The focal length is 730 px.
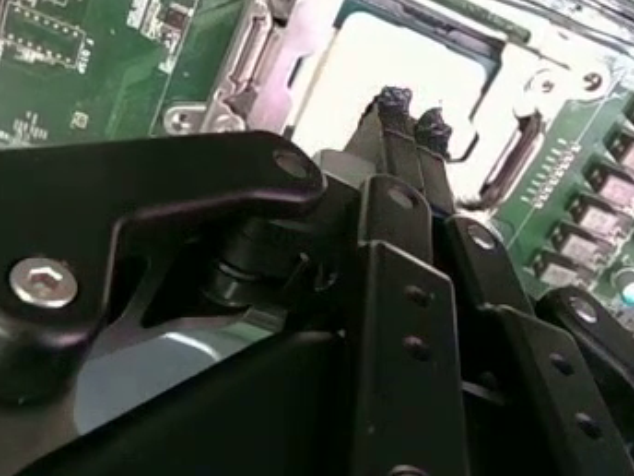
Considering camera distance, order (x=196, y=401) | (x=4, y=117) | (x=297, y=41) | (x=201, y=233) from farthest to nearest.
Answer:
(x=4, y=117) > (x=297, y=41) > (x=201, y=233) > (x=196, y=401)

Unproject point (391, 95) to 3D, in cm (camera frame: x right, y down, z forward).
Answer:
(1.8, -3.4, 17.4)

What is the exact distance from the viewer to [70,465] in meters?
0.062

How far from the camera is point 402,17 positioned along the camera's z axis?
6.91 inches

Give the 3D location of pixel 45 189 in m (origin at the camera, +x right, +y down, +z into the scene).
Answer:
(-0.031, -0.006, 0.084)

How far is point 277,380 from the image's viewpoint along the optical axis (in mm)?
80

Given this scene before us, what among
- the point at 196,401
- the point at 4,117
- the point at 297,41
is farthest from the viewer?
the point at 4,117

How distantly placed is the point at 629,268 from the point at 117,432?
0.605 ft

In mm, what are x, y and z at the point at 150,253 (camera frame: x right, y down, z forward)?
(-21, 2, 94)

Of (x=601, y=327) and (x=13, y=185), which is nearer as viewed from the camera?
(x=13, y=185)

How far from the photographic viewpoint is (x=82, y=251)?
0.256 feet

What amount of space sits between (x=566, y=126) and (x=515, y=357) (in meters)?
0.117

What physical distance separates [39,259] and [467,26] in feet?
0.431

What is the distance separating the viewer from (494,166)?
7.67 inches

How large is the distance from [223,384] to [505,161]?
0.451 ft

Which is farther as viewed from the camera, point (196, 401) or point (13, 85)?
point (13, 85)

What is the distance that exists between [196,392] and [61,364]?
0.013 m

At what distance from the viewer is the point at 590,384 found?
0.301 ft

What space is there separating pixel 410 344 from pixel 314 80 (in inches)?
4.41

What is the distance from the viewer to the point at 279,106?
187 millimetres

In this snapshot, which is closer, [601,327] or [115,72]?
[601,327]

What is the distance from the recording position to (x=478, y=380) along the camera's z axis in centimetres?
9.9

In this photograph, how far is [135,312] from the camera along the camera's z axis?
3.83 inches
